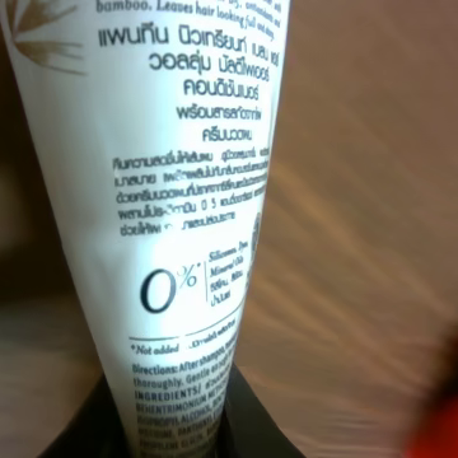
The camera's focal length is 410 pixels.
range to the tube from gripper tips - 7 cm
